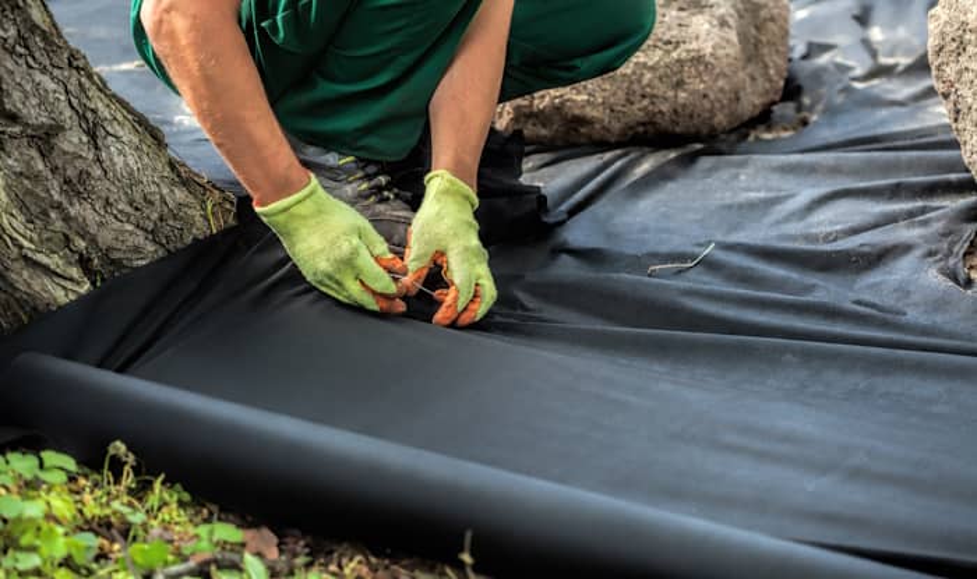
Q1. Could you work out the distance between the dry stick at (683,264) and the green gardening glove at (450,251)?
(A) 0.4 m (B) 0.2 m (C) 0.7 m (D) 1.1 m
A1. (A)

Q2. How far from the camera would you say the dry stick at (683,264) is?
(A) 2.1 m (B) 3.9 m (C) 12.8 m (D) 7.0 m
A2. (A)

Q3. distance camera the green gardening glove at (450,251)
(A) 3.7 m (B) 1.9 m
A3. (B)

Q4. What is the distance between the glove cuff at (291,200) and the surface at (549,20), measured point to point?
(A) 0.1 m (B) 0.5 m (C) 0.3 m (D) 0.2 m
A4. (B)

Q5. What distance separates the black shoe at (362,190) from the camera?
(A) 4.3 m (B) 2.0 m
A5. (B)

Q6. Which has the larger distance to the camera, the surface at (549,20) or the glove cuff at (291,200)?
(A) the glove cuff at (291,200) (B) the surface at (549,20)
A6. (B)

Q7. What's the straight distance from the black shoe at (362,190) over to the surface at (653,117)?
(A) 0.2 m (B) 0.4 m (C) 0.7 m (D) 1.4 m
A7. (C)

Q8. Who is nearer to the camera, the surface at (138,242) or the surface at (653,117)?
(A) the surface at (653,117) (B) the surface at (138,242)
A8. (B)

